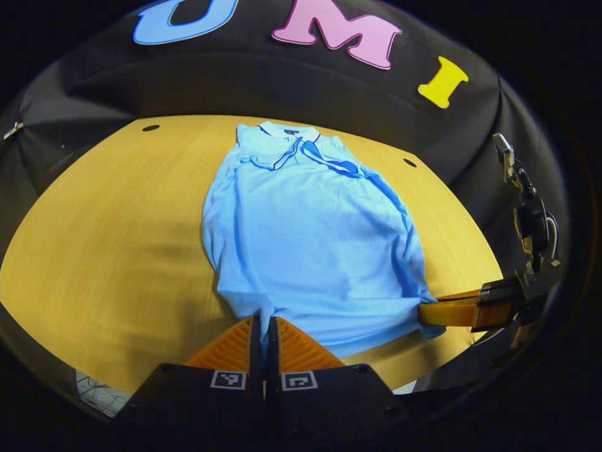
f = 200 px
- Could you estimate how far the wooden table at <105, 251> is from the camera (millimeters)? Return JSON.
- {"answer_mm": 148}
- how far apart the black cloth wall at <274, 88> and the point at <147, 224>
Use millimeters. Return JSON.
- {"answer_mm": 541}
- The point at <220, 112> — depth (millimeters)? Return JSON.
- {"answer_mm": 497}
- Give an estimate of the distance between the point at <195, 114> and the point at <316, 277>. Use millimeters. Return JSON.
- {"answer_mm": 638}
- Guess how far the black cloth wall at <274, 88> is from the lens. Use millimeters. Return JSON.
- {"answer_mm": 455}
- Give me the range from the camera to the light blue polo shirt at <305, 238>. Use millimeters. Return JSON.
- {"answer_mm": 248}
- Depth reading at the point at <212, 279> (millimeters)? Return JSON.
- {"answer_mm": 179}
- Of the point at <401, 108> and the point at <149, 354>, which is a longer way from the camera? Return JSON.
- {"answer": "point at <401, 108>"}
